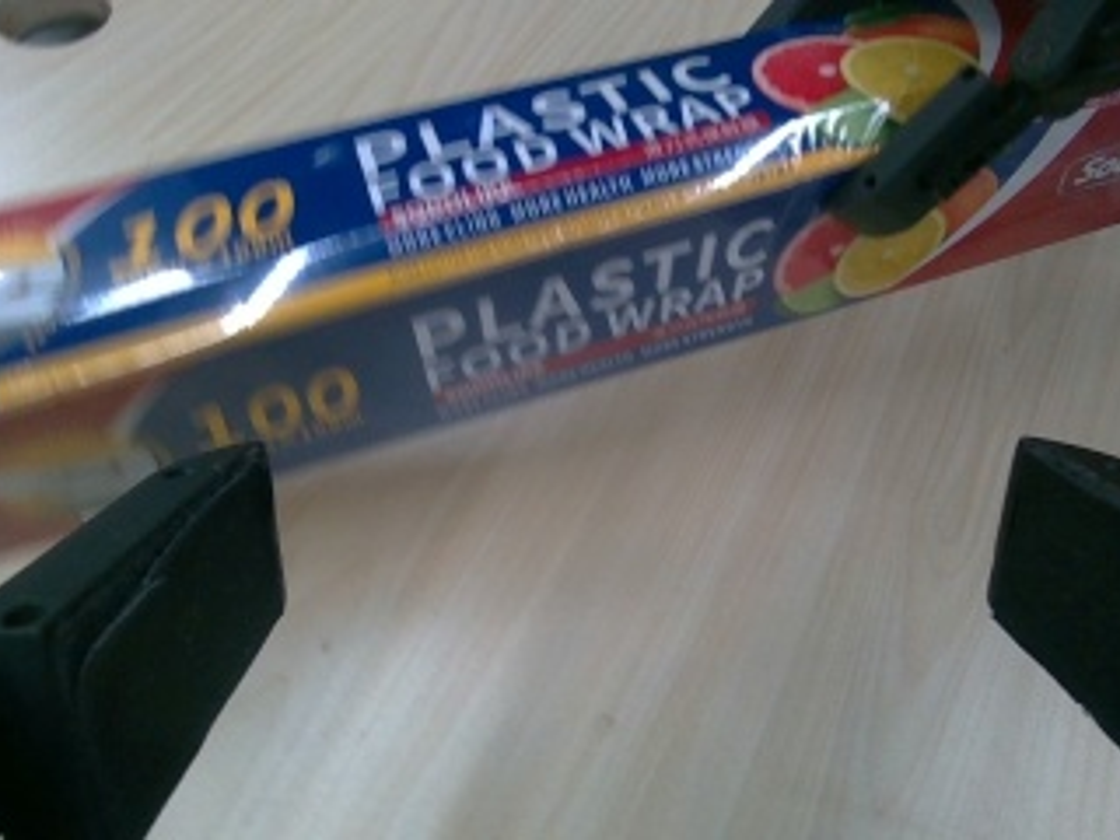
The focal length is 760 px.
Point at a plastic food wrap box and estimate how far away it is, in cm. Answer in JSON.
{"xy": [320, 292], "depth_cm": 14.4}
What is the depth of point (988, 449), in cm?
28.4
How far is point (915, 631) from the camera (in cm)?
24.6
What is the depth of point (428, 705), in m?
0.219
